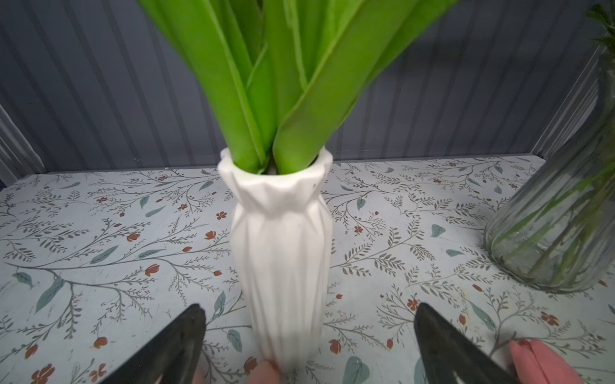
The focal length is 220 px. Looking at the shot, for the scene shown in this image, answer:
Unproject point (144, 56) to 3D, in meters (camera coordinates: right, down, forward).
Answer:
(-0.281, -0.219, 0.371)

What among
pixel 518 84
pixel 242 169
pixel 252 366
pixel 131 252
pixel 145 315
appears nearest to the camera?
pixel 242 169

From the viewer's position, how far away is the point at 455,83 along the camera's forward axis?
445 mm

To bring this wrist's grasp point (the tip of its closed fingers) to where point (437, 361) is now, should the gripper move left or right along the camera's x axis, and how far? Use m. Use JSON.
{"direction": "right", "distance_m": 0.048}

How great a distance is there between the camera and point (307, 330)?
14.5 cm

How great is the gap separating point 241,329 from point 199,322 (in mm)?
141

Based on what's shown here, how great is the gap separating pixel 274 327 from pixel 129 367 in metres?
0.087

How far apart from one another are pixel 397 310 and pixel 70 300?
346 mm

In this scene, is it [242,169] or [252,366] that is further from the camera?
[252,366]

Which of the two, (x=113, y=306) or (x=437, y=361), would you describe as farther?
(x=113, y=306)

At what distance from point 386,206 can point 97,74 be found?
54.6 cm

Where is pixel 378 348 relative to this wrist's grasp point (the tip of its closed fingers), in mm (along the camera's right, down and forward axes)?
(65, 86, 104)

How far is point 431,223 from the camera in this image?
33.0 cm

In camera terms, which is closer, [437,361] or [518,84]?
[437,361]

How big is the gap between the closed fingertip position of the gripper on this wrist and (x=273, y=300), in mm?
32

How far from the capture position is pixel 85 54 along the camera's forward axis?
1.186 ft

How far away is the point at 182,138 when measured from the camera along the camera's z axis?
1.486 feet

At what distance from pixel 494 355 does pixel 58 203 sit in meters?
0.611

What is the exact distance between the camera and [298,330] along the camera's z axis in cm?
14.0

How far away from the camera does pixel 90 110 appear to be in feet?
1.339

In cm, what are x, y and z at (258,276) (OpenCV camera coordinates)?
(-2.5, 4.1, 11.1)

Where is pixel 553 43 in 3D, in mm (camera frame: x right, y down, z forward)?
(489, -277, 428)

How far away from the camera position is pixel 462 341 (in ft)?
0.233

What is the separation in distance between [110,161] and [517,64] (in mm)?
875

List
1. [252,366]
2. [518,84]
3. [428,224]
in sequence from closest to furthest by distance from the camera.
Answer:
[252,366] < [428,224] < [518,84]

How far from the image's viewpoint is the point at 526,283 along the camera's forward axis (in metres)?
0.250

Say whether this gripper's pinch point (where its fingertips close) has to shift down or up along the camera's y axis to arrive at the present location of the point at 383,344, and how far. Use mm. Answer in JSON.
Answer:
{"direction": "down", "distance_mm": 84}
